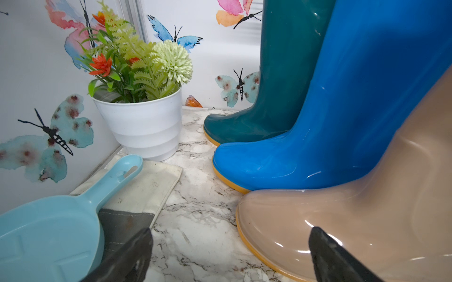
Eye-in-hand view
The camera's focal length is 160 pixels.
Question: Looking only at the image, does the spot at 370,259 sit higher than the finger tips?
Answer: No.

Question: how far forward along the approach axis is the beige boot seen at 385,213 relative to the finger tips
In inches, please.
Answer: Something like 1.2in.

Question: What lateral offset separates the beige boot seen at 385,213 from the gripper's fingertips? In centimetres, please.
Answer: 13.0cm to the right, roughly.

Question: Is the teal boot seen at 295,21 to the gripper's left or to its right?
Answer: right

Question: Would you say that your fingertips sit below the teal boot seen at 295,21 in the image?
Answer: Yes.

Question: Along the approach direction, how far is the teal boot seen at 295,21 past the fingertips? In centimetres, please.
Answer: Approximately 17.4cm.

